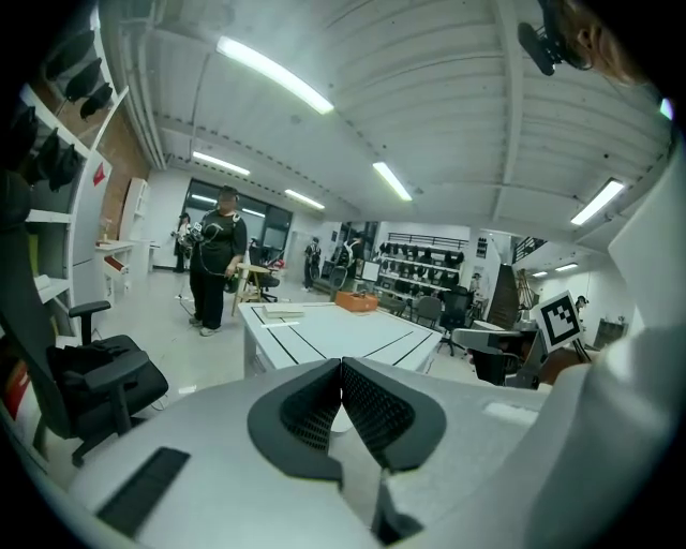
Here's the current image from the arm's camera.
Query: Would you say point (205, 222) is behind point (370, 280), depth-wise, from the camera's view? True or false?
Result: False
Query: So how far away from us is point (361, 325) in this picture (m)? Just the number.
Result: 0.7
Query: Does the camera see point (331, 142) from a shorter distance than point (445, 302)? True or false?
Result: True
